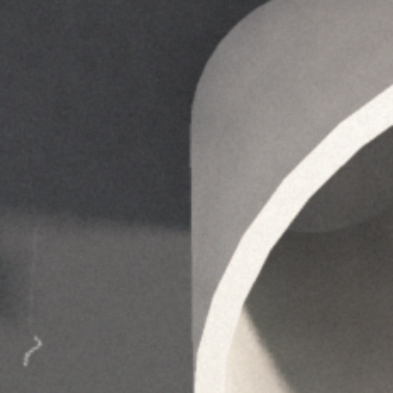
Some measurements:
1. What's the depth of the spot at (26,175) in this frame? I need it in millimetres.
171 millimetres from the camera.
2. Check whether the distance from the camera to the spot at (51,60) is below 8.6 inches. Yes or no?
yes
